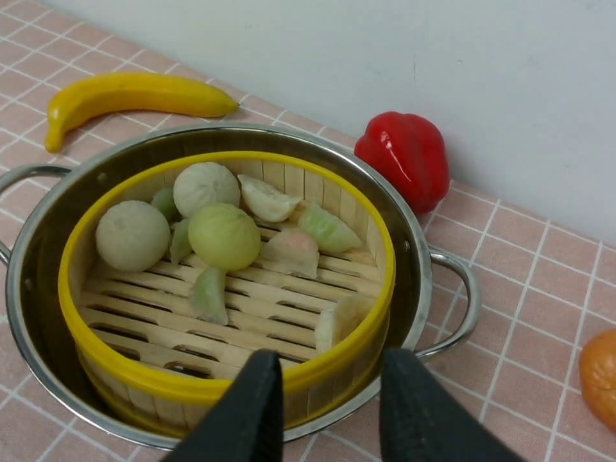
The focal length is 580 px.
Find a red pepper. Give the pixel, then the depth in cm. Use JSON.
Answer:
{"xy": [407, 157], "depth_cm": 49.9}

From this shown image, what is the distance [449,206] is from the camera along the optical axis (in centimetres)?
55.6

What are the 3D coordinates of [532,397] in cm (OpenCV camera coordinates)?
(16.4, 12.2, 42.4)

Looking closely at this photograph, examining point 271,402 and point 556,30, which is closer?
point 271,402

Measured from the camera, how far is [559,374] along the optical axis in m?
0.439

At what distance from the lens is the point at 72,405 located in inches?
12.47

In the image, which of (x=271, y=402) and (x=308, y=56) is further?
(x=308, y=56)

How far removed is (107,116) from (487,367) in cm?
42.7

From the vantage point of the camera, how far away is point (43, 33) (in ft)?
2.286

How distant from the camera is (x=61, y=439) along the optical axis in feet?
1.230

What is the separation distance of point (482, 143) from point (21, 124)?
450 millimetres

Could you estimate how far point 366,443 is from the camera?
15.46 inches

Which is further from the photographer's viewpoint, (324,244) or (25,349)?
(324,244)

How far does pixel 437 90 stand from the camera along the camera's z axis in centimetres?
54.0

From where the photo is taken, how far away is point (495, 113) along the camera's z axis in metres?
0.526

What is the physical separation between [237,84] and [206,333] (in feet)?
1.153

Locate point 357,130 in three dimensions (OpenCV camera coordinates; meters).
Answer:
(0.052, -0.106, 0.617)

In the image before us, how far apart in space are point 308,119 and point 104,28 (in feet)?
0.932
